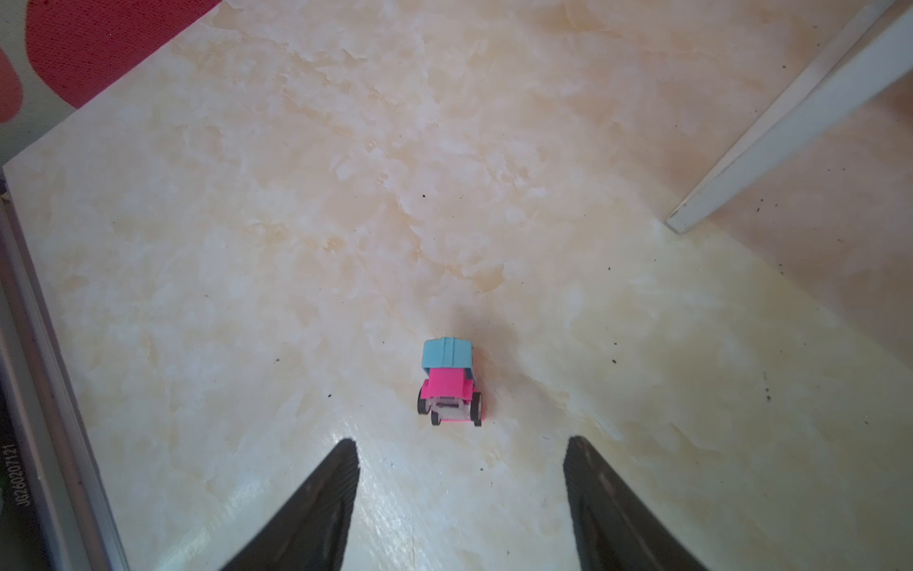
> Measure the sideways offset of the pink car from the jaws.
0.004 m left
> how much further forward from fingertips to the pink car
Approx. 0.047 m
